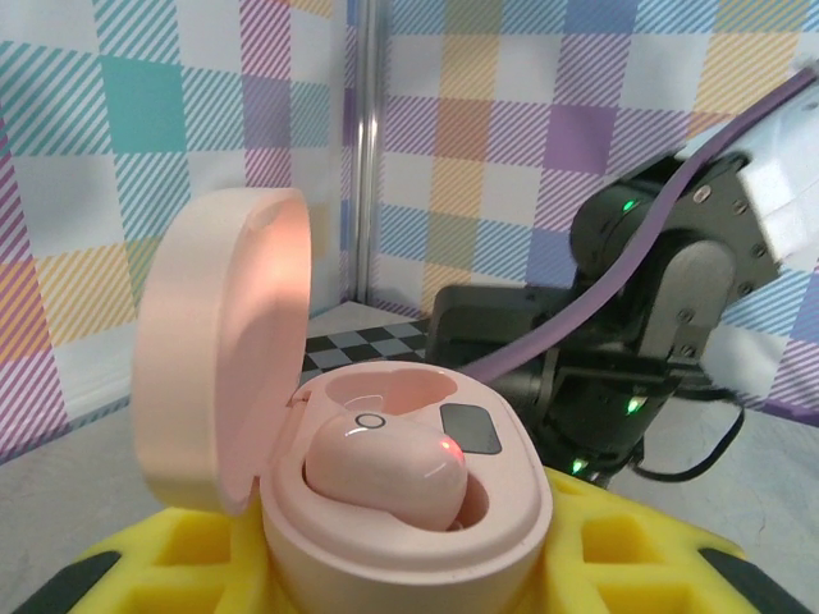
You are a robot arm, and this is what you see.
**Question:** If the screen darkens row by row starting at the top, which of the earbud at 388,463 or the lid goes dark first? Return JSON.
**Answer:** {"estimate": "the lid"}

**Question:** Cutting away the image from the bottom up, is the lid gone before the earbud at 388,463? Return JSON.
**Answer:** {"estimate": "no"}

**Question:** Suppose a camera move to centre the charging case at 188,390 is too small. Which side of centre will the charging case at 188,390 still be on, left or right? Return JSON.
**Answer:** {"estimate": "left"}

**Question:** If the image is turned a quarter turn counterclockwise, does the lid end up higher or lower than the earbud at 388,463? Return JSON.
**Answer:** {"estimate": "lower"}

